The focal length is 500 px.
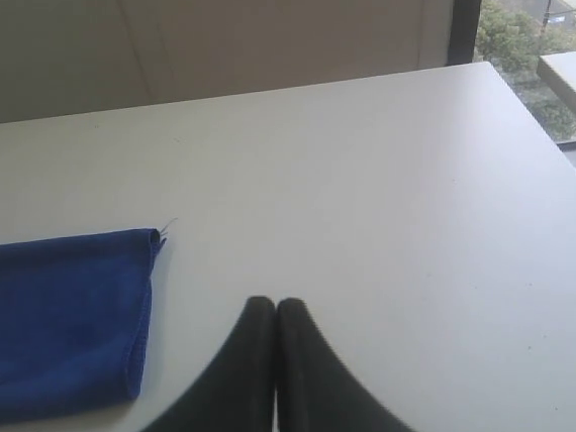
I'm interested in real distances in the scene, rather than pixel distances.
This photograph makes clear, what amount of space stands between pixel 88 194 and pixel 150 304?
0.19 meters

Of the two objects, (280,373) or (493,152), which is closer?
(280,373)

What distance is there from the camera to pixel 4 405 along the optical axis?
35.2 cm

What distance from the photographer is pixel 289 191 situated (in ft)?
1.67

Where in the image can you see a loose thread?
[169, 226]

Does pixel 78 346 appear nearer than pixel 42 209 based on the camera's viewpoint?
Yes

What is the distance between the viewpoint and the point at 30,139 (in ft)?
2.15

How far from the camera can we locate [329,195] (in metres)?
0.50

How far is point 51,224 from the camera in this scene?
515 millimetres

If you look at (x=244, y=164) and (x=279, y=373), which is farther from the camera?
(x=244, y=164)

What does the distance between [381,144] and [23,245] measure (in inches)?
14.84

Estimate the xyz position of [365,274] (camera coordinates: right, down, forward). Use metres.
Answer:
(0.064, 0.048, 0.418)

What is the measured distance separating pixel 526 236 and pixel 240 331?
1.283 ft

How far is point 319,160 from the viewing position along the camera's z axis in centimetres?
54.3

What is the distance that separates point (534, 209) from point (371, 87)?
277 millimetres

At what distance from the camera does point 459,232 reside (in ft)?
1.44

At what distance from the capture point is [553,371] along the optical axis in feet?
1.11

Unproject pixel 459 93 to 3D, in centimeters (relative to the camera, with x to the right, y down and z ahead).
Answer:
(20.7, -14.9, 60.8)
